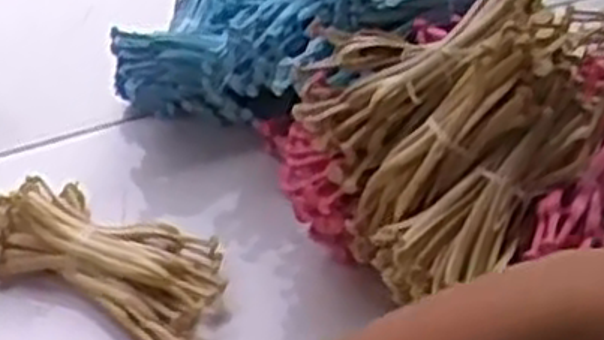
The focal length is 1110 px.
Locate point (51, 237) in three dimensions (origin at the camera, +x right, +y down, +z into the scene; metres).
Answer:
(-0.201, 0.055, 0.884)

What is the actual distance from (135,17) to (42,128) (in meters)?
0.270

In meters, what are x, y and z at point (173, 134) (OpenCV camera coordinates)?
(-0.120, -0.034, 1.037)

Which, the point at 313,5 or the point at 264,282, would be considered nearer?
the point at 313,5

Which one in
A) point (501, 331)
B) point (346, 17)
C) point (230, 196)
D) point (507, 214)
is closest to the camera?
point (501, 331)

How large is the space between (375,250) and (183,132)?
0.284 meters

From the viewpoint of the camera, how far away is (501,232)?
2.540 feet

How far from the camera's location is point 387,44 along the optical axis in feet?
2.761

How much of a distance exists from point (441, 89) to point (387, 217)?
0.344ft

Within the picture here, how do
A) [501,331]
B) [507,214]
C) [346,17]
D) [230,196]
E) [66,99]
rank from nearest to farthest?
[501,331] → [507,214] → [346,17] → [230,196] → [66,99]

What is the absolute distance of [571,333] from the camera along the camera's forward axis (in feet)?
1.137

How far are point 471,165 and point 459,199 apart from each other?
0.085 feet

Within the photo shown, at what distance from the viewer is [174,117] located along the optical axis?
1032 millimetres

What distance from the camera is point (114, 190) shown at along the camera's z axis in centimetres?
108.5

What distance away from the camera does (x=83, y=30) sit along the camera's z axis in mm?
1366

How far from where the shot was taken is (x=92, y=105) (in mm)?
1469

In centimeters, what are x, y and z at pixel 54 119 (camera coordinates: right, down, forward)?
(-33.7, -7.0, 149.6)

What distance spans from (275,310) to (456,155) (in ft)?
1.083

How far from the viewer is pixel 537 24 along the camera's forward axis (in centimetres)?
81.1

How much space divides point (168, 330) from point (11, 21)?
2.223ft

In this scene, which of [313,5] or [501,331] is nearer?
[501,331]

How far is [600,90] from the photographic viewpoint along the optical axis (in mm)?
836

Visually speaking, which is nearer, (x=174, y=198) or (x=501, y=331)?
(x=501, y=331)
